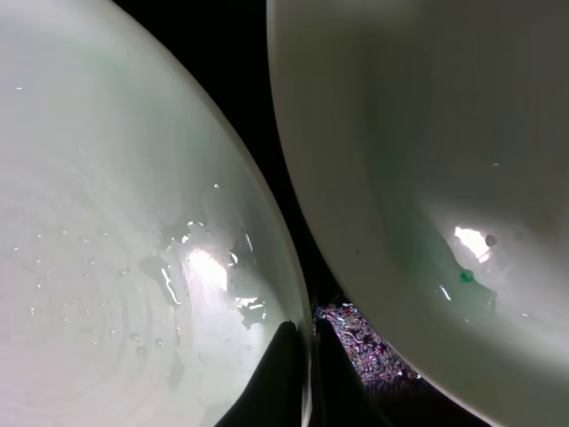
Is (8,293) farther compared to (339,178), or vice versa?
(8,293)

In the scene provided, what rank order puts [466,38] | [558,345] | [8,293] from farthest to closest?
[8,293] → [558,345] → [466,38]

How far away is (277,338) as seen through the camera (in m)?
0.082

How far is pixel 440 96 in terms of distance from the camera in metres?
0.077

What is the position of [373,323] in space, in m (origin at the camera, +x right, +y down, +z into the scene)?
(0.020, 0.025, 0.086)

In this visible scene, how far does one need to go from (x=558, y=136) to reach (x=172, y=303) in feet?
0.329

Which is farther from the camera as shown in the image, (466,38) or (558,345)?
(558,345)

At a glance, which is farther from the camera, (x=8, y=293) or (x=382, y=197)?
(x=8, y=293)

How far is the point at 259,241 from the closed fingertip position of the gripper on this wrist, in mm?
29

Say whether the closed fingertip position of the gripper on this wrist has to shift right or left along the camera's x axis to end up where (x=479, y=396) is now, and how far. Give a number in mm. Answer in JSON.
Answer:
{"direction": "right", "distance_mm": 43}

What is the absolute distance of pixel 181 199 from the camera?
0.315 feet

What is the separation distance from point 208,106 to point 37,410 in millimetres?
115

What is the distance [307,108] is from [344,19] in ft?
0.058

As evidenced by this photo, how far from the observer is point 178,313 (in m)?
0.108

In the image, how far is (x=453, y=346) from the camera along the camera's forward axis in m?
0.091

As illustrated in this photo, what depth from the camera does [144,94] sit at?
0.294 ft

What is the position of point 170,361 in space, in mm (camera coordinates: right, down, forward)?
(-33, 43, 114)

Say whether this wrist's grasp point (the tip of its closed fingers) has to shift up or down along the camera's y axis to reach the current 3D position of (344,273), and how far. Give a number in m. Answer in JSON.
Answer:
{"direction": "up", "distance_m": 0.021}

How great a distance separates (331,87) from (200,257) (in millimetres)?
54

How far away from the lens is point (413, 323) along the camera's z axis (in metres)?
0.090

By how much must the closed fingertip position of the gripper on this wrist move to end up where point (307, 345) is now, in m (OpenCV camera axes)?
(0.002, -0.004, -0.008)

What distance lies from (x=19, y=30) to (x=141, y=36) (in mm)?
28

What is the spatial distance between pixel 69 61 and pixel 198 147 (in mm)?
35

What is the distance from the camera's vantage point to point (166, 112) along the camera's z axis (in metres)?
0.090

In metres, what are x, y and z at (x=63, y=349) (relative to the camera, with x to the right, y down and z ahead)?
(-0.066, 0.041, 0.117)

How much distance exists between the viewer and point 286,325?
88 millimetres

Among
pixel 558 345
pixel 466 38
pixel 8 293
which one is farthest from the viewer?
pixel 8 293
